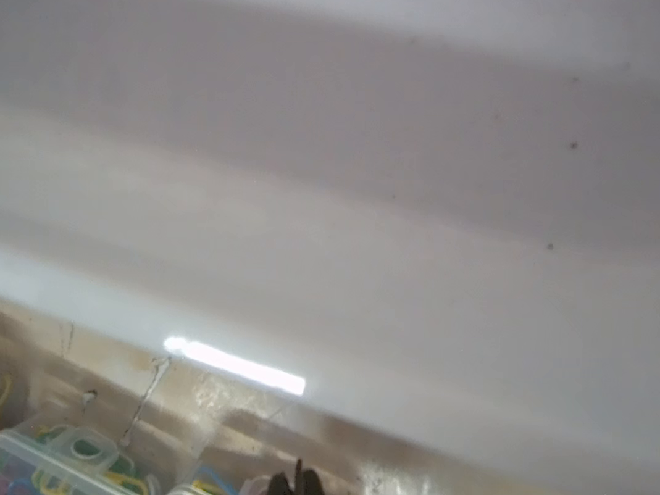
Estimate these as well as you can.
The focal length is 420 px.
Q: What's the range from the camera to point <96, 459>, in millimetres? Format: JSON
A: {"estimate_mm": 107}
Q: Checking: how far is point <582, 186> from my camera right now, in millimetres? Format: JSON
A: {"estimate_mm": 97}
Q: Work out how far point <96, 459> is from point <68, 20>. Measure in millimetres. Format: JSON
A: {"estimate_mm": 110}
